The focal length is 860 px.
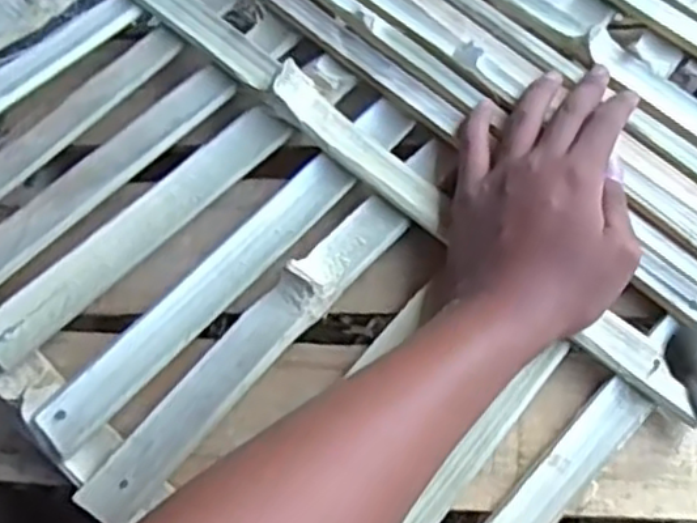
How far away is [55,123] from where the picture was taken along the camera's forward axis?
1.874 ft

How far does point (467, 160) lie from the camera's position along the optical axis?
0.496 metres

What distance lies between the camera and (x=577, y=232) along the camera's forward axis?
442mm

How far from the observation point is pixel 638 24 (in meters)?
0.544

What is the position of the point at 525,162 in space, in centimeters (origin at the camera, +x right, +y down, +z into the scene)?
(10.2, -5.5, 47.5)

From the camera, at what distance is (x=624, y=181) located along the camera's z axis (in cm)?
47.9

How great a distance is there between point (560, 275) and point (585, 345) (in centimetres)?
5.1

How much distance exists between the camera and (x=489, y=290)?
17.42 inches

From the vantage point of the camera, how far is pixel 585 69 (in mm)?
524

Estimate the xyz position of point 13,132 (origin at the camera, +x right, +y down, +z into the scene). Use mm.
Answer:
(-202, -80, 572)

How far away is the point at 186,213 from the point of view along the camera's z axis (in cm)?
54.2

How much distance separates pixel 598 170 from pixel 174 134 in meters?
0.264

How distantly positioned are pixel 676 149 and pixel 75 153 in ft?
1.205

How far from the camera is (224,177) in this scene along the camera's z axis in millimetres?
549

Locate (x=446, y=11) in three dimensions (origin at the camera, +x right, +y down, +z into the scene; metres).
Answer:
(0.068, -0.163, 0.557)
